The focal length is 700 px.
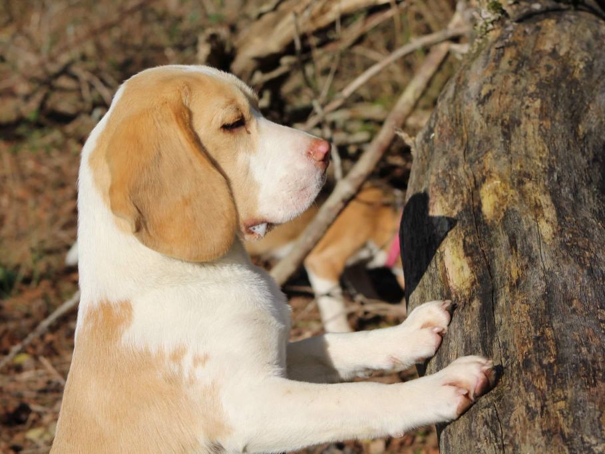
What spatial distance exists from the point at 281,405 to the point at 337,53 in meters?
4.22

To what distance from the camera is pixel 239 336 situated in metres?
2.60

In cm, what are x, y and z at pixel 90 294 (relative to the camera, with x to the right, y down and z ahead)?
(-84, 27, 277)

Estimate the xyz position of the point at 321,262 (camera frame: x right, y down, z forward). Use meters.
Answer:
(0.18, 0.32, 6.36)

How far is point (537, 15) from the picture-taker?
12.2ft

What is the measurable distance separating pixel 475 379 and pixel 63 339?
4.86m

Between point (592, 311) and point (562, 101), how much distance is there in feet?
4.40

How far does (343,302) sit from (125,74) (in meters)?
6.01

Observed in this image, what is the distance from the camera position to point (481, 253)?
2612 millimetres

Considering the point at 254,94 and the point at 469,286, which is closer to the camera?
the point at 469,286

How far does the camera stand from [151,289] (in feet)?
8.86

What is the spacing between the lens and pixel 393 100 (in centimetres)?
715

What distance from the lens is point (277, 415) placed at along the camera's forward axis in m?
2.41

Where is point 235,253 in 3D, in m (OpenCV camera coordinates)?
(-0.28, 0.11, 2.95)

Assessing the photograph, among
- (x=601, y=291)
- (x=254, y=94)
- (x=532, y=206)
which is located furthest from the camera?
(x=254, y=94)

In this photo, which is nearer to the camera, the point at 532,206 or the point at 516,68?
the point at 532,206

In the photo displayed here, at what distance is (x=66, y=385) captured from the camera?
9.41ft

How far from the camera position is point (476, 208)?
280 centimetres

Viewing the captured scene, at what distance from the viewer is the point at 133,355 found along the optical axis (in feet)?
8.66

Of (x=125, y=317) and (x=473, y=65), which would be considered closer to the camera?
(x=125, y=317)

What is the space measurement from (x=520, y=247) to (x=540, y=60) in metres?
1.29

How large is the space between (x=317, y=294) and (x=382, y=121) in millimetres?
2020

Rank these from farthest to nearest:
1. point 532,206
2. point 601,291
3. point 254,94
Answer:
1. point 254,94
2. point 532,206
3. point 601,291
